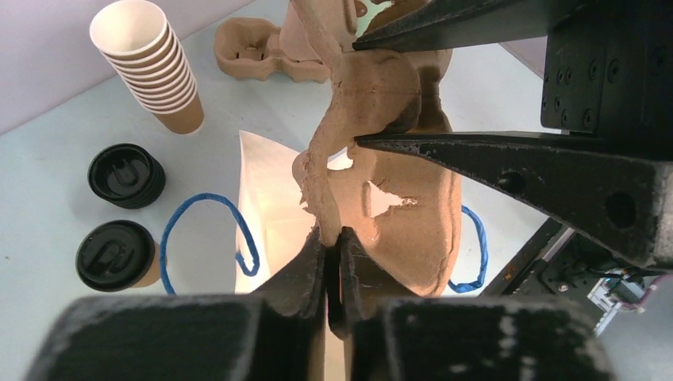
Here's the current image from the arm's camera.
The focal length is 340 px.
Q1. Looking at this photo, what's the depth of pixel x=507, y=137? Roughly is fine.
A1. 0.10 metres

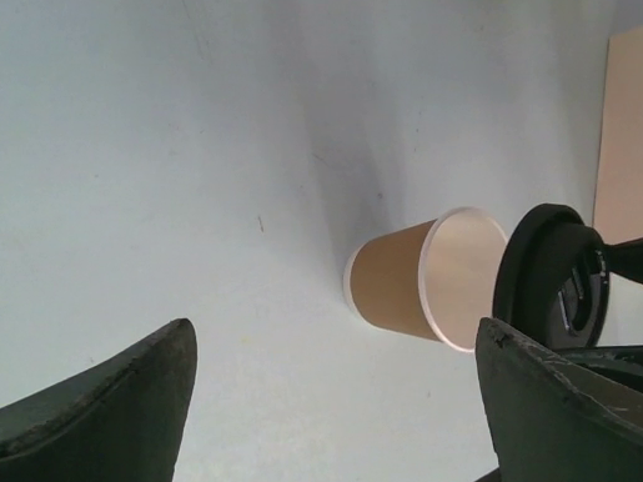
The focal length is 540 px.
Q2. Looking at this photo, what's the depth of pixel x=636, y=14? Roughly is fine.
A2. 0.69 metres

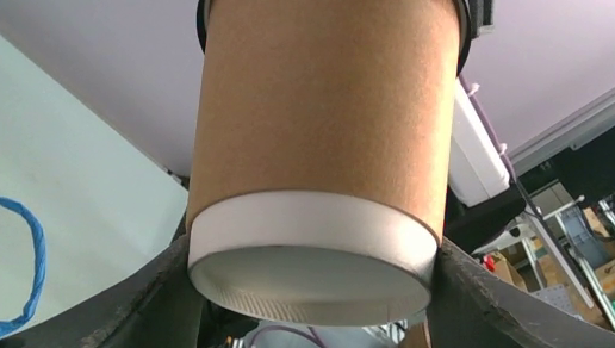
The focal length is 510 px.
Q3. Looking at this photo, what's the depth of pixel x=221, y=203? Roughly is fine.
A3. 0.11 metres

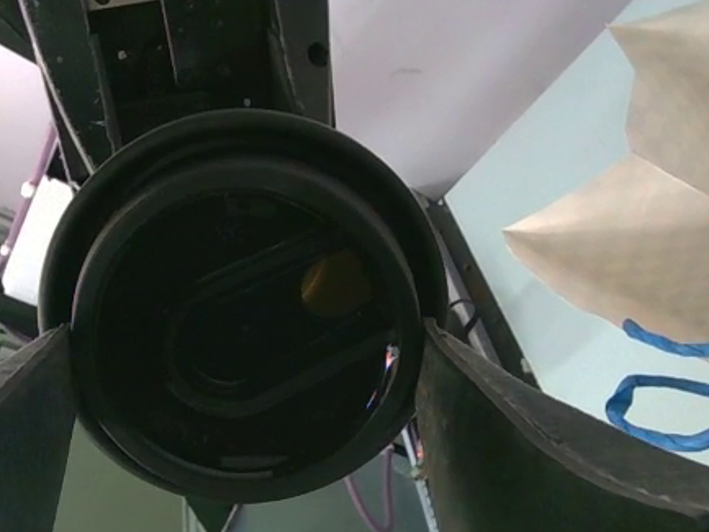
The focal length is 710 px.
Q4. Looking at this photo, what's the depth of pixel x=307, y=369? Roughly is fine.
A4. 0.15 metres

